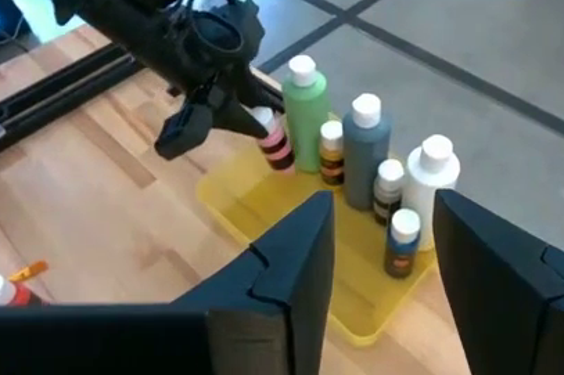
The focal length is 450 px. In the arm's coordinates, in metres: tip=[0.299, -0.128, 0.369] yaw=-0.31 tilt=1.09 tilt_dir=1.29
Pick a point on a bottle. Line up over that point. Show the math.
Bottle: at (275, 144)
Going straight down, the gripper lands: below the picture
Offset right in the picture ≈ -0.113 m
Offset up in the picture ≈ 0.270 m
Picture right, in the arm's axes = (cos(yaw), sin(yaw)) = (cos(-0.31), sin(-0.31)) = (0.952, -0.305)
Picture up, in the arm's axes = (-sin(yaw), cos(yaw)) = (0.305, 0.952)
Move = offset right × picture right + offset up × picture up = -0.113 × (0.952, -0.305) + 0.270 × (0.305, 0.952) = (-0.025, 0.292) m
Target = tip + move = (0.299, -0.128) + (-0.025, 0.292) = (0.274, 0.164) m
Length of the move = √((-0.025)² + 0.292²) = 0.293 m
Lined up to begin with (within 0.02 m)? 0.293 ≥ 0.02, so no
